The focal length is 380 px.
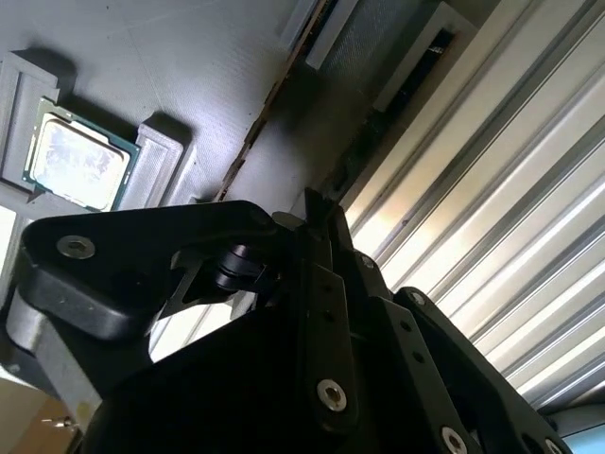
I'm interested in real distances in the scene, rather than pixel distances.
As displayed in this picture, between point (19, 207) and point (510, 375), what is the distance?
0.931 feet

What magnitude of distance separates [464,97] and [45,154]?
0.164 metres

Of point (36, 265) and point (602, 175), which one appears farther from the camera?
point (602, 175)

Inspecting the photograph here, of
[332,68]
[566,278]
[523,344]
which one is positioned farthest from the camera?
[523,344]

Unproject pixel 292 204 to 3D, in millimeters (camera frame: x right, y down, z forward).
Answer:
(-4, -9, 163)

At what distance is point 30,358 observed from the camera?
0.238 feet

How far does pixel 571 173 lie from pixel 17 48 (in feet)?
0.748

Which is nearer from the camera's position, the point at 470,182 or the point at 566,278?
the point at 470,182

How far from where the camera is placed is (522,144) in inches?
6.24

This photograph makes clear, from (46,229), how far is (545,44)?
17.2 centimetres

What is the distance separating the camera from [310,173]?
0.511ft

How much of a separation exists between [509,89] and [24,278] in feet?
0.551

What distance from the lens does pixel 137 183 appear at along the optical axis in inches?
5.87

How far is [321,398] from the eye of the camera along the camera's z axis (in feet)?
0.199

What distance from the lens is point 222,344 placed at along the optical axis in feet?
0.243

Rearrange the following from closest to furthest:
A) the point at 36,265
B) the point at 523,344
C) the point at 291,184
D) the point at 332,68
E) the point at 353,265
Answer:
the point at 36,265 < the point at 353,265 < the point at 332,68 < the point at 291,184 < the point at 523,344

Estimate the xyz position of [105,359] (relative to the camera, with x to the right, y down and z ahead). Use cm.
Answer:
(-3.4, 2.3, 6.5)

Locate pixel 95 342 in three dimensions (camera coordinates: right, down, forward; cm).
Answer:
(-3.7, 2.1, 6.7)

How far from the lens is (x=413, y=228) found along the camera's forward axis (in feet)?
0.587

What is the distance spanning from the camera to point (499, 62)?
0.468ft

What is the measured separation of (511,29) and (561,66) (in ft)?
0.085

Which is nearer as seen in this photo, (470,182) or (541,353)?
(470,182)

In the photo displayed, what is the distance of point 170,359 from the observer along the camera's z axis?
0.067 meters
